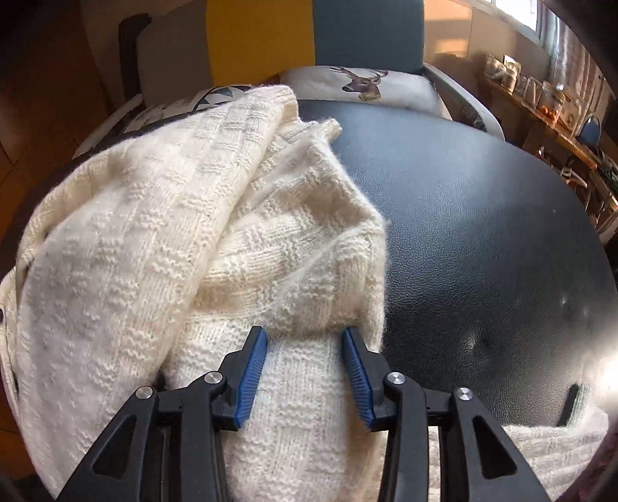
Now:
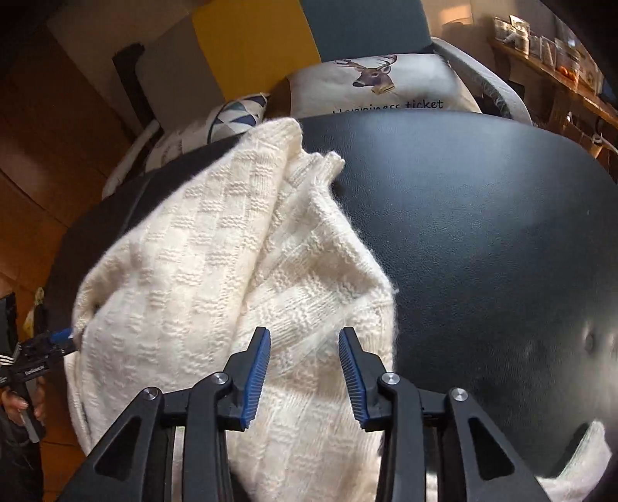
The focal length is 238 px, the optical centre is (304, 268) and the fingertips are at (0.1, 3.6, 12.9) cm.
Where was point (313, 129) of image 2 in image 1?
[307, 108]
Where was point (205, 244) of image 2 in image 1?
[196, 158]
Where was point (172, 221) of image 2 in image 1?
[162, 139]
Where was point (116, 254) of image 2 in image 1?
[90, 166]
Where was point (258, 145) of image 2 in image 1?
[255, 100]
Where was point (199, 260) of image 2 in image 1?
[188, 167]
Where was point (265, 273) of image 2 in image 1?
[253, 204]
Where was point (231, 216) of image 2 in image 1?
[225, 142]
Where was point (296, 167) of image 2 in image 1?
[292, 129]
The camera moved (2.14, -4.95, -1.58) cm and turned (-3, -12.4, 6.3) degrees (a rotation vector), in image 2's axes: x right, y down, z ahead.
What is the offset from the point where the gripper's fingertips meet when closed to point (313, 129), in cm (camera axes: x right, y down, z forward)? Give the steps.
In image 1: (307, 108)
Lens distortion: too large to triangulate
Depth by eye ≈ 26.0 cm
Right of the camera ≈ 1.1 cm
Down from the camera ≈ -17.3 cm
From the fingertips = (right, down, depth) − fingertips = (1.1, -17.3, 26.0) − (0.1, 3.6, 12.9) = (1.0, -20.9, 13.1) cm
Would closing now pinch that exact spot? no
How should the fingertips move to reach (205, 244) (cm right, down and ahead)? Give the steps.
In image 1: (196, 158)
Lens distortion: too large to triangulate
Depth by eye ≈ 15.9 cm
Right of the camera ≈ -7.0 cm
Down from the camera ≈ -1.7 cm
From the fingertips = (right, down, depth) − fingertips = (-7.0, -1.7, 15.9) − (0.1, 3.6, 12.9) = (-7.1, -5.3, 3.0) cm
Would closing now pinch that exact spot? no
